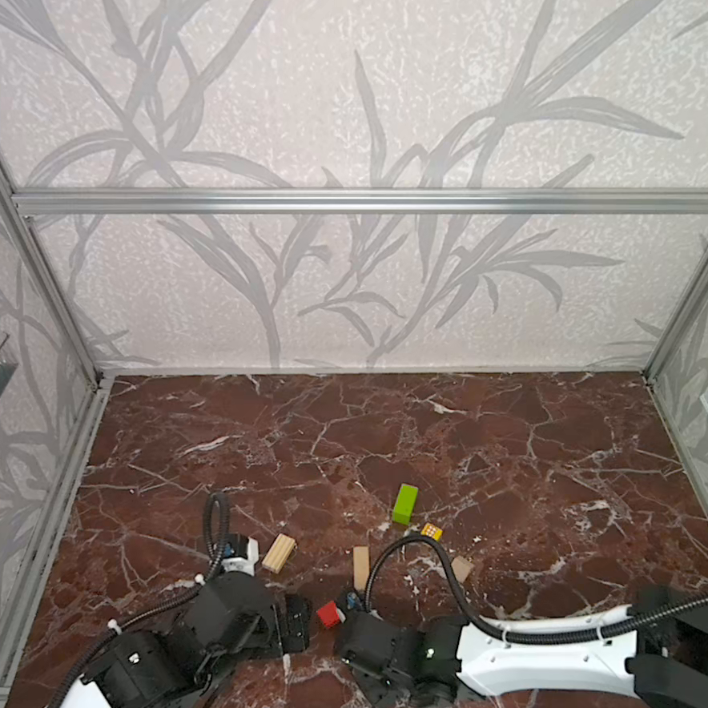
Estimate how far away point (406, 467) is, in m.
1.096
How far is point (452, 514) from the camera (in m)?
1.027
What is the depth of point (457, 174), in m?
0.963
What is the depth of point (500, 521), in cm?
100.9
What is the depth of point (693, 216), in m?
1.015
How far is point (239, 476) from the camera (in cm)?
108.3
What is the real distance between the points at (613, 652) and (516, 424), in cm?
72.9
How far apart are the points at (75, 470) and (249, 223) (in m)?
0.563
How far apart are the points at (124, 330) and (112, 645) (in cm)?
78.9
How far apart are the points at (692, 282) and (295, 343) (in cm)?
77.1
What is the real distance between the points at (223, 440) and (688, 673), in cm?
86.5
